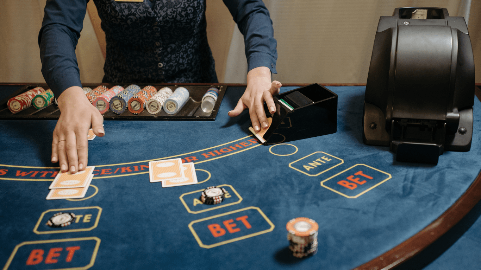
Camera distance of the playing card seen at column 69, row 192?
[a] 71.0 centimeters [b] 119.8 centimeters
a
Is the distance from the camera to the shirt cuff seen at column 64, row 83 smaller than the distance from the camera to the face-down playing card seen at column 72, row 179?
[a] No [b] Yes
a
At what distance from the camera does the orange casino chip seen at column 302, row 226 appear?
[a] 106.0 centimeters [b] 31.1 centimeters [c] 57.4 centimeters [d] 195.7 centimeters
c
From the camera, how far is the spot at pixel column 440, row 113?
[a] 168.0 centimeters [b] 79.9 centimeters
b
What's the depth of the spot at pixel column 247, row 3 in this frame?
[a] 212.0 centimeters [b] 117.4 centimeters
b
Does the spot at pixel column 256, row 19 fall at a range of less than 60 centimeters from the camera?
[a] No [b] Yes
a
